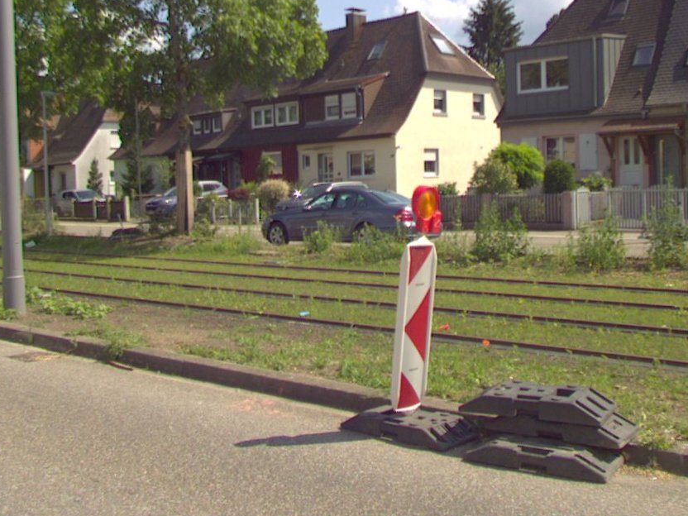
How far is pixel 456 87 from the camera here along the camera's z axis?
3795 cm

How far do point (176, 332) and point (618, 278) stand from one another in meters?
7.29

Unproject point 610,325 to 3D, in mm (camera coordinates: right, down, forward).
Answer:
(3132, 757, 9833)

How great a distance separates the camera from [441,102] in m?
37.5

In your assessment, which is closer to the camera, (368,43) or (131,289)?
(131,289)

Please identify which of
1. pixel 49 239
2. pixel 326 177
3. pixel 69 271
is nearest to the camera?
pixel 69 271

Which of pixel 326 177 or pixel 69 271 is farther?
pixel 326 177

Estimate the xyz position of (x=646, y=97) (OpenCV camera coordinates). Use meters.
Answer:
(10.48, -5.43, 28.40)

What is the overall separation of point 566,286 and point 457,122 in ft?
84.1

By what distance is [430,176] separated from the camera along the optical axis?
3748cm

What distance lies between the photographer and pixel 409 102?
119 ft

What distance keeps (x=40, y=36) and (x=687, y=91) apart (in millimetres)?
23638

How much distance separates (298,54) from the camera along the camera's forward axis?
21.3 m

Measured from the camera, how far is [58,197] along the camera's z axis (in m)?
57.9

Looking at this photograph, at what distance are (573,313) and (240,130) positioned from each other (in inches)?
1395

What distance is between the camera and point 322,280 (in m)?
15.7

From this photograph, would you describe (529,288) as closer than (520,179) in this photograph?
Yes

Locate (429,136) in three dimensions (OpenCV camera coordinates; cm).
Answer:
(383, -533, 3677)

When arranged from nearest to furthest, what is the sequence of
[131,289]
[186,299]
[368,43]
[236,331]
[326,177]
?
[236,331] → [186,299] → [131,289] → [326,177] → [368,43]

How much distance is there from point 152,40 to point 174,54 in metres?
1.99

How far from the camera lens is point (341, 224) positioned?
19085mm

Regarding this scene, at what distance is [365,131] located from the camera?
121 feet

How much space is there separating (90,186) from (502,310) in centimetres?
4951
